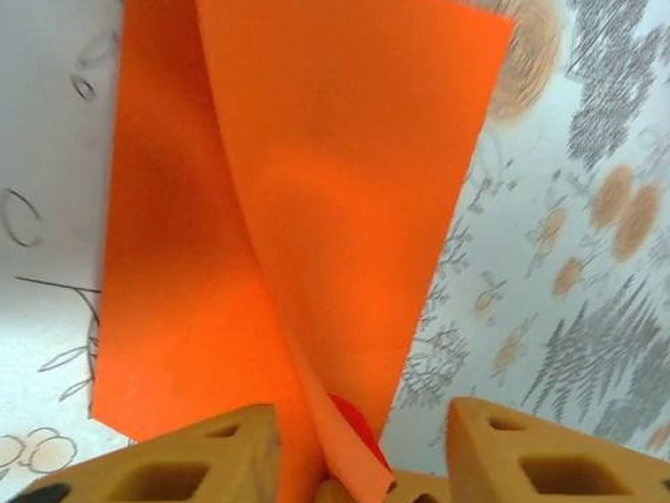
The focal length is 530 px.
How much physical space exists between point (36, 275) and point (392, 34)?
0.088m

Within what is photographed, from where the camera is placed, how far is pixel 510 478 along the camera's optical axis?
65 millimetres

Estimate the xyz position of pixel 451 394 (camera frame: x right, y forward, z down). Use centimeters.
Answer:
(4.6, 21.0, 5.7)

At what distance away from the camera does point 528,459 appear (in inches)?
2.79

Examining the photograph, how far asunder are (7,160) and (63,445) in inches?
2.52

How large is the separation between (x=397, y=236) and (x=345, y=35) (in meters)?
0.056

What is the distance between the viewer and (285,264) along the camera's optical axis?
0.128m

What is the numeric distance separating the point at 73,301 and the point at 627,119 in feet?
0.668

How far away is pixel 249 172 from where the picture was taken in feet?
0.366

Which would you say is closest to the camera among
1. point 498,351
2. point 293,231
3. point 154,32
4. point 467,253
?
point 154,32

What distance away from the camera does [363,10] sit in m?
0.110

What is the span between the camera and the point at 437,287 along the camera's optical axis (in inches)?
6.84

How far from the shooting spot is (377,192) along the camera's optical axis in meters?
0.134

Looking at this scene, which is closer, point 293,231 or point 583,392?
point 293,231

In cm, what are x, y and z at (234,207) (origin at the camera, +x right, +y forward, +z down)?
(-2.1, 11.3, -0.9)

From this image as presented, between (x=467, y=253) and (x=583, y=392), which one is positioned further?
(x=583, y=392)

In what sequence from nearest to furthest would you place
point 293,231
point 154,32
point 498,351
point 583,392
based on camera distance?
point 154,32 < point 293,231 < point 498,351 < point 583,392

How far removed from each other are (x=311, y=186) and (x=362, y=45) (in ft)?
0.109

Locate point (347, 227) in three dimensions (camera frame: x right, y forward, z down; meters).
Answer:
(0.003, 0.134, -0.006)

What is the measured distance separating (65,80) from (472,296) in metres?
0.146

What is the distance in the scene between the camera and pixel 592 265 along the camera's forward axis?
0.788ft

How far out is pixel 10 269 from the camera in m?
0.094

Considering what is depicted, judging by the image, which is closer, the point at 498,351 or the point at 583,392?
the point at 498,351
